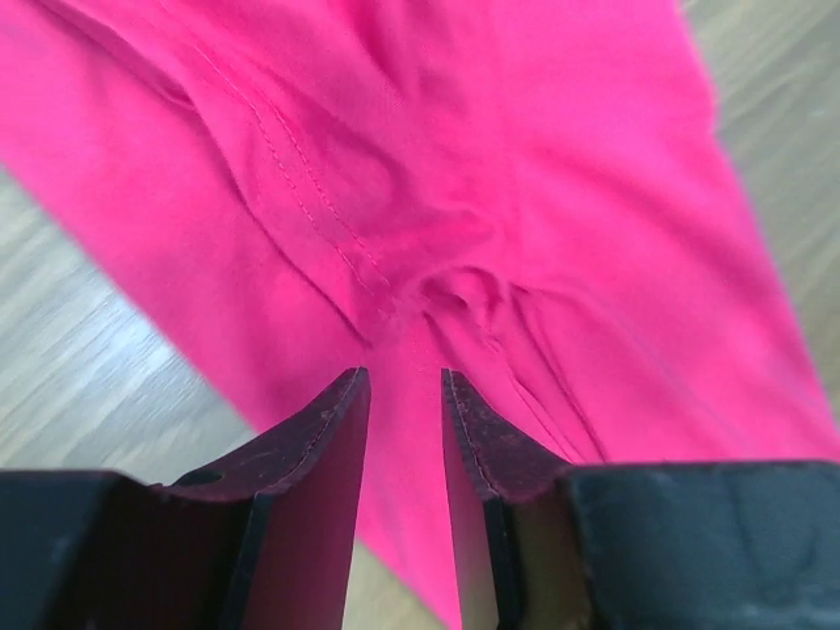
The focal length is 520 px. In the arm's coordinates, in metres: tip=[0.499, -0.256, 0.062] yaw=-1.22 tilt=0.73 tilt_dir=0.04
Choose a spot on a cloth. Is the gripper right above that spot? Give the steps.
Cloth: at (526, 158)
Going straight down, the gripper lands at: (377, 344)
Offset right in the image ≈ 0.057 m
Offset up in the image ≈ 0.066 m
Image right, in the arm's axes = (cos(yaw), sin(yaw)) = (cos(-1.22), sin(-1.22)) = (0.344, -0.939)
Image up, in the arm's axes = (-sin(yaw), cos(yaw)) = (0.939, 0.344)
Move = offset right × image right + offset up × image up = 0.057 × (0.344, -0.939) + 0.066 × (0.939, 0.344) = (0.082, -0.031) m
Goal = tip + move = (0.499, -0.256) + (0.082, -0.031) = (0.581, -0.287) m
Distance to move = √(0.082² + (-0.031)²) = 0.088 m
Lined up (within 0.02 m)? 0.088 ≥ 0.02, so no
